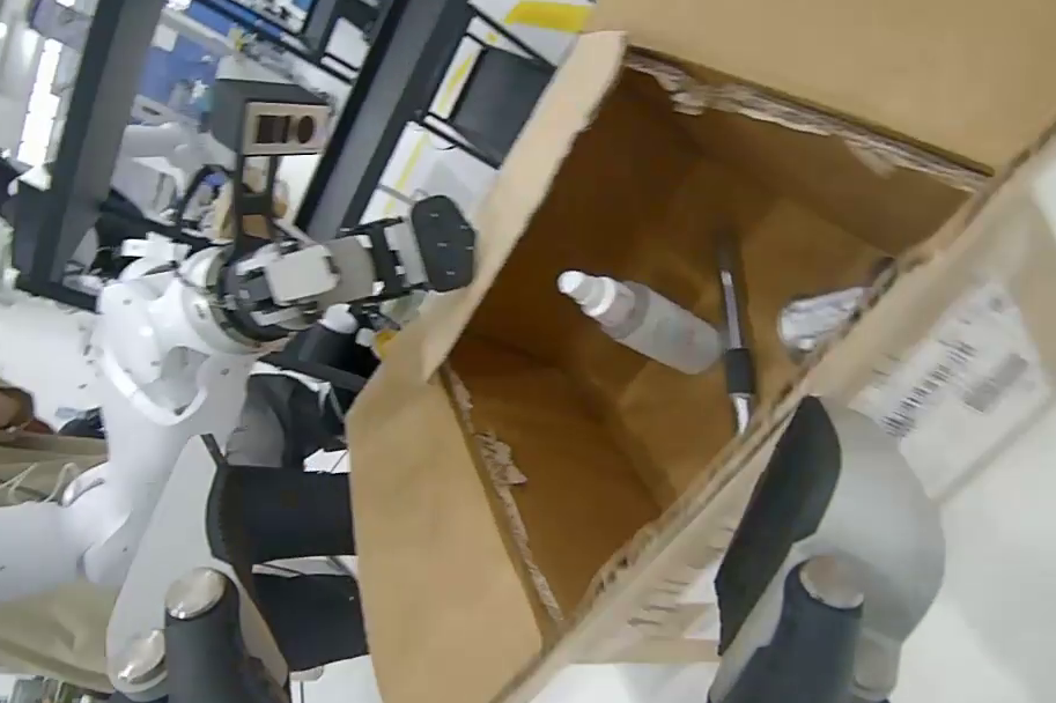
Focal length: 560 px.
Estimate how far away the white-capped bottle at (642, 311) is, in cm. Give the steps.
Real size ≈ 4.0 cm
Edges: (624, 343), (654, 291)
Size in pixels = √((654 - 624)² + (343 - 291)²) = 60 px
Distance from the camera = focal length × real size / size in pixels = 560 × 4.0 / 60 = 37.3 cm
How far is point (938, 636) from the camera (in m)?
0.258
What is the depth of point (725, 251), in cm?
40.5
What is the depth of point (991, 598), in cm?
24.6
